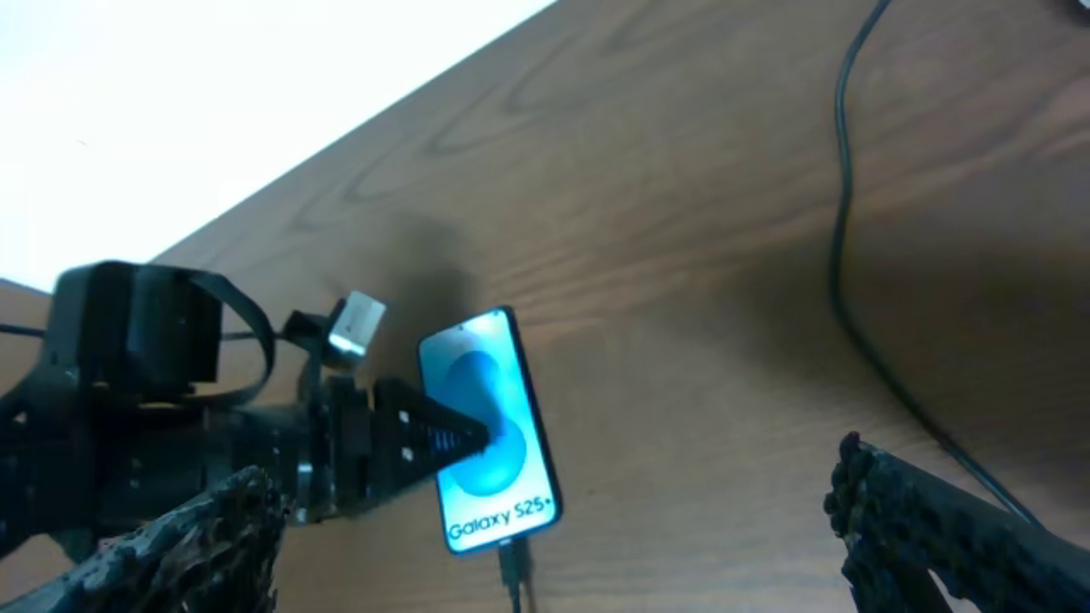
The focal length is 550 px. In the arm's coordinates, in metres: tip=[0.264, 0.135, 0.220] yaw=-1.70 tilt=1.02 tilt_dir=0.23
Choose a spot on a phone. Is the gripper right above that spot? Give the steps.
Phone: pixel (498, 487)
Spot straight below the gripper: (776, 567)
Error right in the picture ≈ -0.159 m
Error up in the picture ≈ 0.050 m
Picture right, in the arm's axes = (cos(yaw), sin(yaw)) = (cos(-1.70), sin(-1.70)) = (-0.129, -0.992)
Picture up, in the arm's axes = (-sin(yaw), cos(yaw)) = (0.992, -0.129)
Move = error right · picture right + error up · picture up = -0.159 · (-0.129, -0.992) + 0.050 · (0.992, -0.129) = (0.070, 0.151) m
New position = tip + move = (0.264, 0.135) + (0.070, 0.151) = (0.334, 0.286) m
Length of the move = √(0.070² + 0.151²) = 0.166 m
Lined up (within 0.02 m)? 0.166 ≥ 0.02, so no
